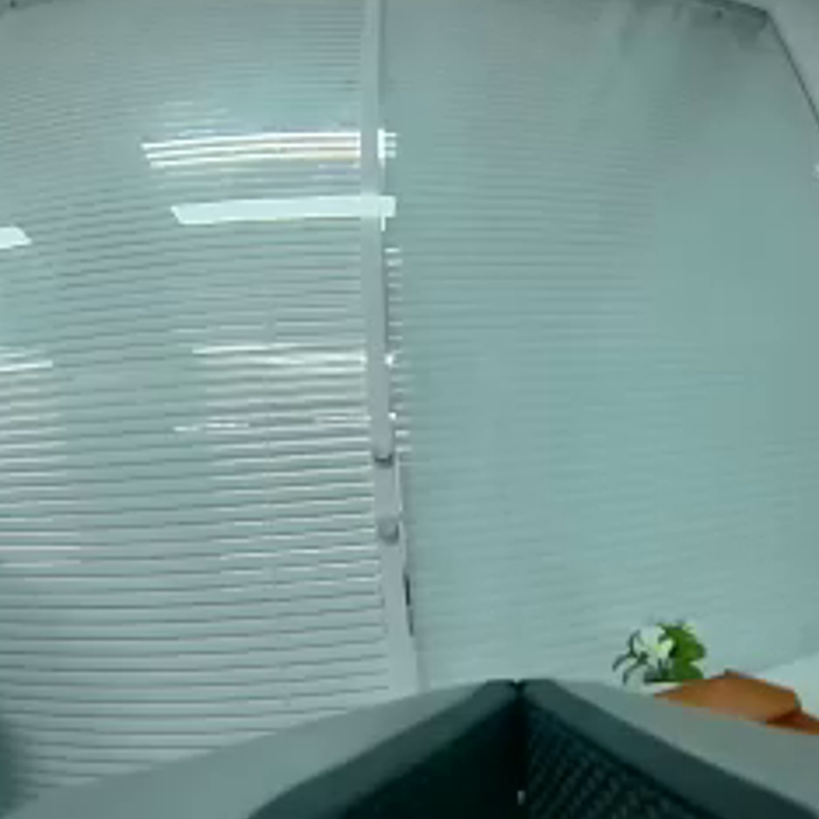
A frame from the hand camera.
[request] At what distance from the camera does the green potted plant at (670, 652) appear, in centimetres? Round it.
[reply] Close to 63 centimetres.
